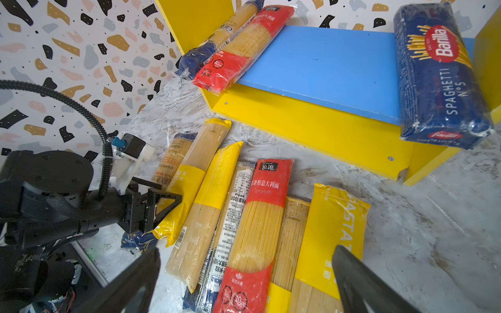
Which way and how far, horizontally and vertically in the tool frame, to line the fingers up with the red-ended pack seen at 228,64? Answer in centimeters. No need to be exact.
left by 3 cm, up by 8 cm

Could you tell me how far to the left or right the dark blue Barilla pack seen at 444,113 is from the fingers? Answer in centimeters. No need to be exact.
right by 22 cm

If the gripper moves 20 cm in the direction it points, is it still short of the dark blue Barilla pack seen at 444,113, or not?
no

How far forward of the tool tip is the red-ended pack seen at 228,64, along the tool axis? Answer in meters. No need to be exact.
about 0.31 m

